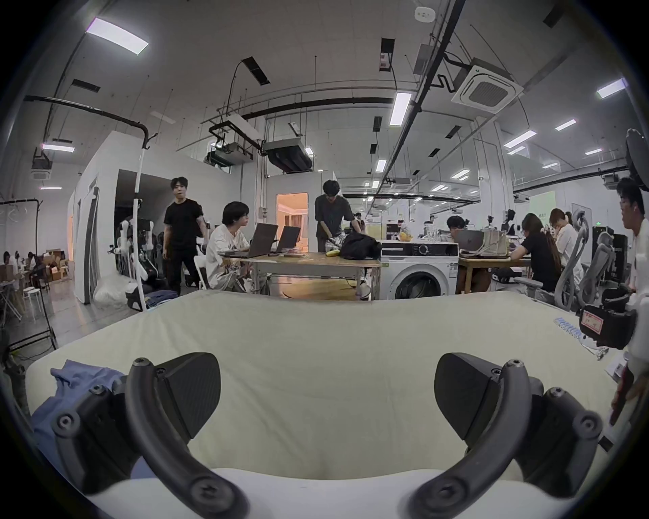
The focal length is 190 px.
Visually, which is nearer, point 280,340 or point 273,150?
point 280,340

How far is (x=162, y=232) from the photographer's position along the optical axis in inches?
134.85

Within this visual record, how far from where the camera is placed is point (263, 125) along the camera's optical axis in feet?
15.78

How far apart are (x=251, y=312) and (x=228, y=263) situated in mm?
553

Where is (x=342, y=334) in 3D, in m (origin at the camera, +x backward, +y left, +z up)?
(-0.569, -0.054, -0.230)

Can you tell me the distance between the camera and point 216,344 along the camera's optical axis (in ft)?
1.52

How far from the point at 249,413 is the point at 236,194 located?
247.44 inches

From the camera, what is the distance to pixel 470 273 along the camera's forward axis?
1171 millimetres

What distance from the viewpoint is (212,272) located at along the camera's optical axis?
1.51 metres

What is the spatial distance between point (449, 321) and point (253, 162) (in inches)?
252.27

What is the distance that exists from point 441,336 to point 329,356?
35.6 centimetres

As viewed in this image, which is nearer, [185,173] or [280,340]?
[280,340]

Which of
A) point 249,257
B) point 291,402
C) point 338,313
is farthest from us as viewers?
point 249,257

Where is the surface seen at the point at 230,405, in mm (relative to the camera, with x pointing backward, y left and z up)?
(-259, 174, -267)

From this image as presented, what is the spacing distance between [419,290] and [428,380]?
104.6cm

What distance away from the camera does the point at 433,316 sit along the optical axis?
653mm

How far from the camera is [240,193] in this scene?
17.904 feet

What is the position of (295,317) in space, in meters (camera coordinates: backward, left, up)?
(-0.704, 0.112, -0.218)

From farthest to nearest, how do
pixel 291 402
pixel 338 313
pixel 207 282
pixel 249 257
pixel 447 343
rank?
pixel 207 282, pixel 249 257, pixel 338 313, pixel 447 343, pixel 291 402

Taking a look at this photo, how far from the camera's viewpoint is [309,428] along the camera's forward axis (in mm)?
232

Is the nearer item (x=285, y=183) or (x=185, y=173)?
(x=185, y=173)

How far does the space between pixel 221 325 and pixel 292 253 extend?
791 mm

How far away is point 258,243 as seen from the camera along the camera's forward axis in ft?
3.74
